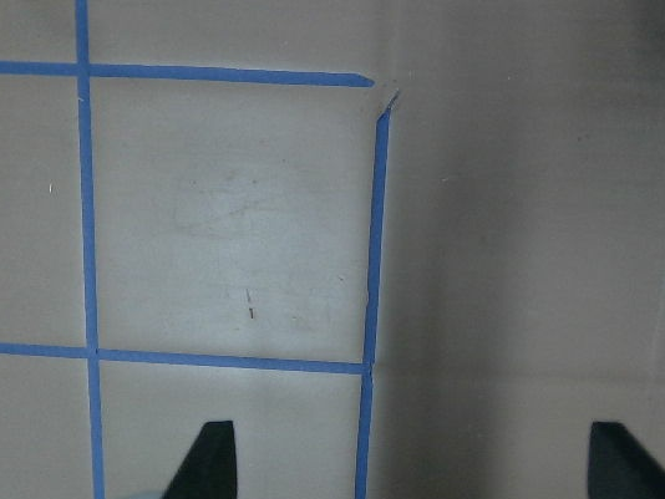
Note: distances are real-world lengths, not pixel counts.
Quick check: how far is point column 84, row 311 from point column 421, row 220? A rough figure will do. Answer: 29 cm
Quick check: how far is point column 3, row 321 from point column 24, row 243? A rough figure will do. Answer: 7 cm
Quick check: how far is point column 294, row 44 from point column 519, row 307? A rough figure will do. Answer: 28 cm
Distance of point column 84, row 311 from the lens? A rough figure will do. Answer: 50 cm
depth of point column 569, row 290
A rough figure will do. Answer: 47 cm
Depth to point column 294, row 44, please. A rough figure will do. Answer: 44 cm
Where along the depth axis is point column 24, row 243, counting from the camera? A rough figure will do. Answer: 49 cm
